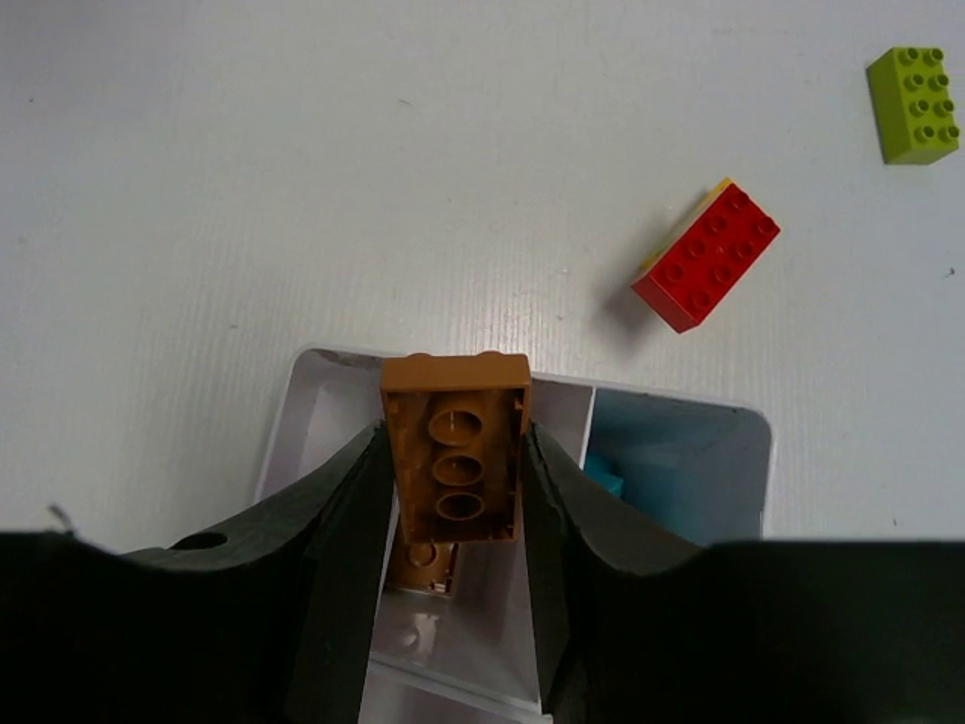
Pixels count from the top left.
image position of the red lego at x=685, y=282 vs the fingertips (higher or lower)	higher
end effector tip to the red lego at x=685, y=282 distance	15 cm
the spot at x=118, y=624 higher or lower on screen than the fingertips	lower
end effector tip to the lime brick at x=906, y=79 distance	36 cm
